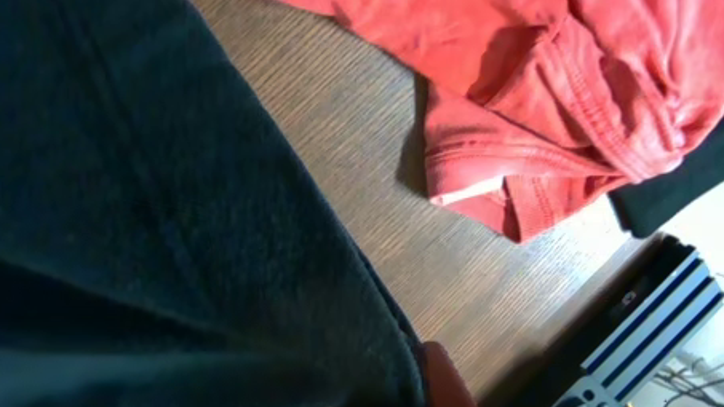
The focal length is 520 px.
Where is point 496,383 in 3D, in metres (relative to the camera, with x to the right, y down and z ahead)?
(0.084, 0.112, 0.322)

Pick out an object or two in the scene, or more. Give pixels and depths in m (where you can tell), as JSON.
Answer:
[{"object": "metal frame rail", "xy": [651, 339], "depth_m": 0.320}, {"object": "black cloth", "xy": [107, 211]}]

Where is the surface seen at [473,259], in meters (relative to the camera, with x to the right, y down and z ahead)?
(0.062, 0.031, 0.285)

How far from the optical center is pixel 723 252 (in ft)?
1.112

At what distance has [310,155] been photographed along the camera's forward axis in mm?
241

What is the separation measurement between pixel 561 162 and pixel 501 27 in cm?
7.6

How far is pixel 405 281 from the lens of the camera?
27.8 cm

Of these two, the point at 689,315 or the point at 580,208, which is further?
the point at 689,315

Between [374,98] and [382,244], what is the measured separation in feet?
0.248

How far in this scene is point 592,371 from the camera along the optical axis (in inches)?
11.86

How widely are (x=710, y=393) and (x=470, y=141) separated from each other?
318mm

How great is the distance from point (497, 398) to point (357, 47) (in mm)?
233

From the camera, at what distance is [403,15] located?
21.1cm

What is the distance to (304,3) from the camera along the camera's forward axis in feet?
0.659

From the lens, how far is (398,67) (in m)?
0.237

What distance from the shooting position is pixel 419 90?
243mm

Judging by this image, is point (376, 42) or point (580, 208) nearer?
point (376, 42)
